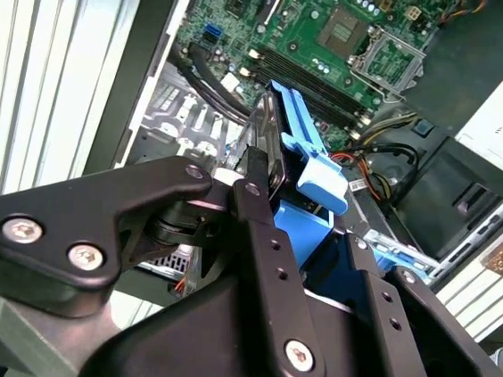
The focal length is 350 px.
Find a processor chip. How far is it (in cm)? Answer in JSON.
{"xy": [343, 31], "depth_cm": 37.4}
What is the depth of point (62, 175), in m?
0.475
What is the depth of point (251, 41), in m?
0.376
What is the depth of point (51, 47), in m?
0.391
